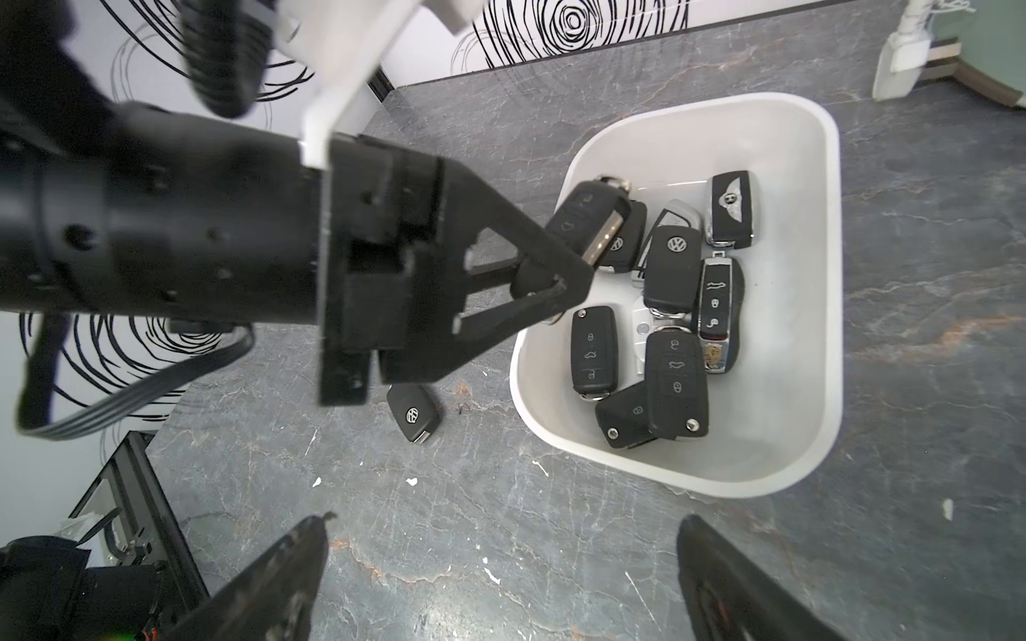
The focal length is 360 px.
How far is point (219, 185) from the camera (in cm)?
9.0
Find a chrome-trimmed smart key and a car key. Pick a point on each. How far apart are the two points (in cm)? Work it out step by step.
Chrome-trimmed smart key: at (721, 290), depth ≈ 24.1 cm
Car key: at (675, 368), depth ≈ 22.2 cm
Difference across the image ≈ 6.1 cm
Depth difference = 24.1 − 22.2 = 1.9 cm
Straight-line distance = √(difference across the image² + depth difference²) = √(6.1² + 1.9²) = 6.4 cm
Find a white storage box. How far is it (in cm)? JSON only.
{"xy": [771, 134], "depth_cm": 24.8}
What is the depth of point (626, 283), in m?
0.294
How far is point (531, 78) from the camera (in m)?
0.500
